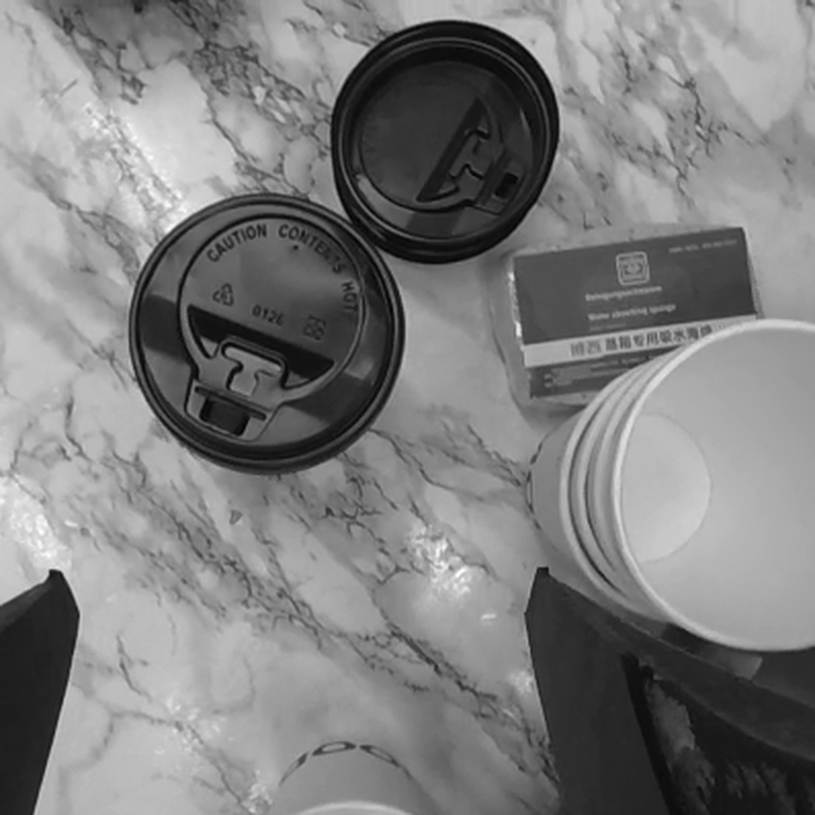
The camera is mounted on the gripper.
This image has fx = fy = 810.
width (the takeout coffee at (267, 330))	8.9 centimetres
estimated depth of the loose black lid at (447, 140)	33.6 centimetres
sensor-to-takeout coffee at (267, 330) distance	25.4 centimetres
